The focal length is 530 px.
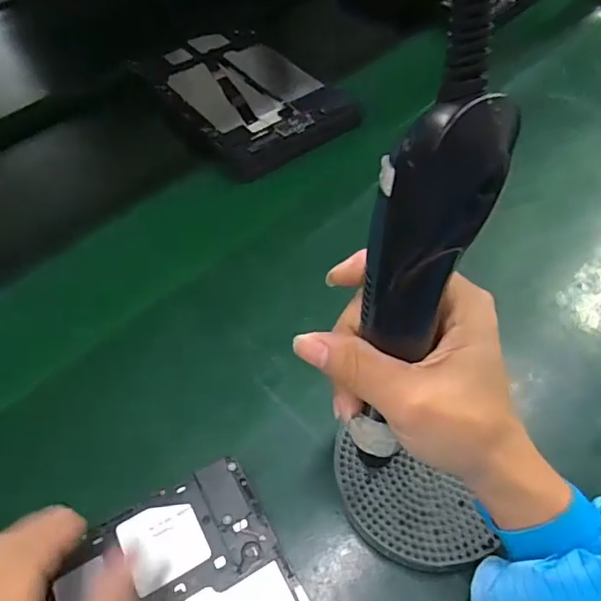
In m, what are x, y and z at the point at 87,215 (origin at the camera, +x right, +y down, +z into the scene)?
(-0.283, -0.113, 0.701)

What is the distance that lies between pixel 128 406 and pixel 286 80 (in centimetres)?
37.4

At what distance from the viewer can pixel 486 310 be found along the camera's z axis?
235 millimetres

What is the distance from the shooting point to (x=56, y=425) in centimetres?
34.9

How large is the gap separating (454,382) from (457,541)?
131mm

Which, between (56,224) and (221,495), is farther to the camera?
(56,224)

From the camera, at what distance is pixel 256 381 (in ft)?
1.208

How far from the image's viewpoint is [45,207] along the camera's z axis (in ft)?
2.250

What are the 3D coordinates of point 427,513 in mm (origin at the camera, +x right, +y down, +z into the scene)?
(75, 127, 313)

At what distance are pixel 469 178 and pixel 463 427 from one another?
0.374 ft

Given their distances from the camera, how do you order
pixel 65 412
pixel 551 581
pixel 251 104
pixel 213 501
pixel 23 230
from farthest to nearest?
pixel 23 230 > pixel 251 104 > pixel 65 412 > pixel 213 501 > pixel 551 581

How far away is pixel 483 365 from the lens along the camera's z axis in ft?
0.761

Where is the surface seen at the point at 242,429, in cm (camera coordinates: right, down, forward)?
(-3.9, 8.6, 35.4)

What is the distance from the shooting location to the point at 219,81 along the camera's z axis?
57.5 cm

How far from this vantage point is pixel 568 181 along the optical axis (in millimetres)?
480

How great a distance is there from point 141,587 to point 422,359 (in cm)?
19.1

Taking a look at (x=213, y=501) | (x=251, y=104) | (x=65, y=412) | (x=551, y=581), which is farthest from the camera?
(x=251, y=104)

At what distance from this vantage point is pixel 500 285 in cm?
45.3

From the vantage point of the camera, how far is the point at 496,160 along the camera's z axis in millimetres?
162

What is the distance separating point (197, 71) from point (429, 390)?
0.499 meters

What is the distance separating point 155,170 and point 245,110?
131mm

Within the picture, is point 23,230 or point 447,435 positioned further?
point 23,230

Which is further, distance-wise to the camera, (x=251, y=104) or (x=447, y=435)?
(x=251, y=104)
